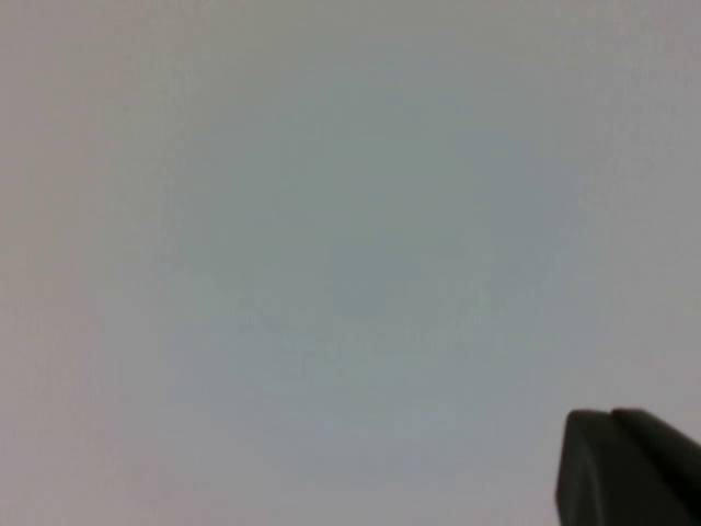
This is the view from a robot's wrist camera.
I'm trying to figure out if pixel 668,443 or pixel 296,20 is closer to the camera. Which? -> pixel 668,443
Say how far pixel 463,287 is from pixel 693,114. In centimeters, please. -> 15.6 centimetres
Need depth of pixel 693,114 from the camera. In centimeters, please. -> 36.6 centimetres
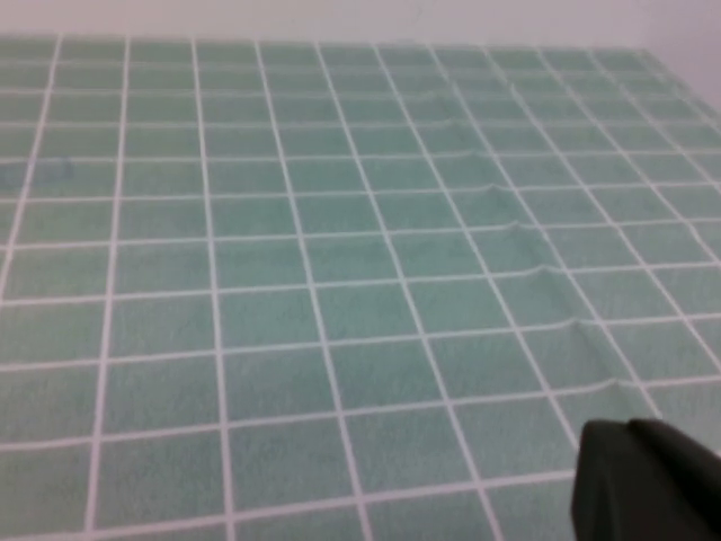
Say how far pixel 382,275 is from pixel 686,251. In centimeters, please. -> 19.2 centimetres
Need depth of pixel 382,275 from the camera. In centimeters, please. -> 36.1 centimetres
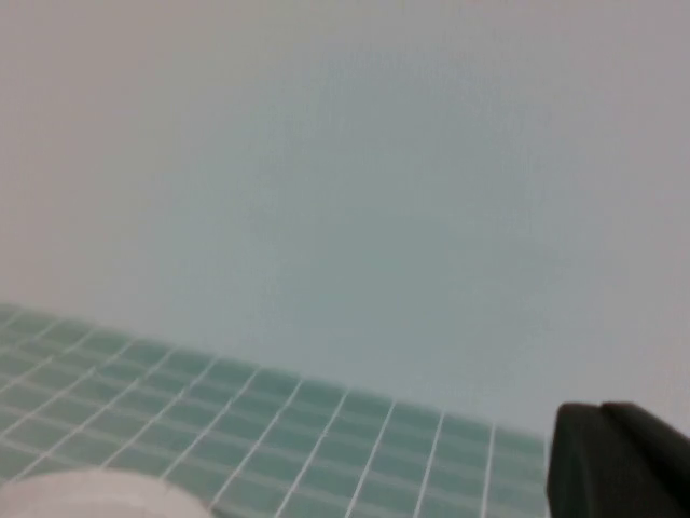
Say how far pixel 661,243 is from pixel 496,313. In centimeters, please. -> 13.3 centimetres
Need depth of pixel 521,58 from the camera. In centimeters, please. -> 45.9 centimetres
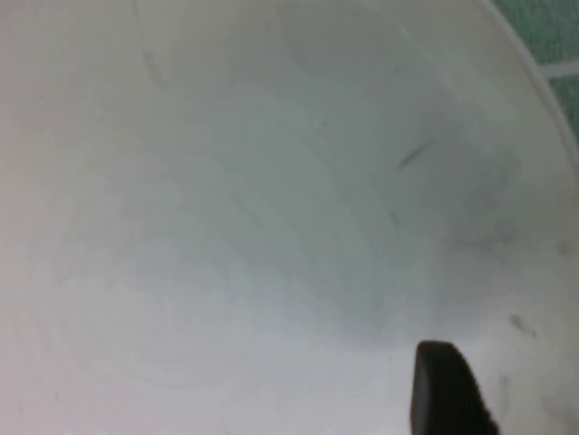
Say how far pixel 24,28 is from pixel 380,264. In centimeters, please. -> 11.1 centimetres
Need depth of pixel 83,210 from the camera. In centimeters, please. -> 16.4 centimetres
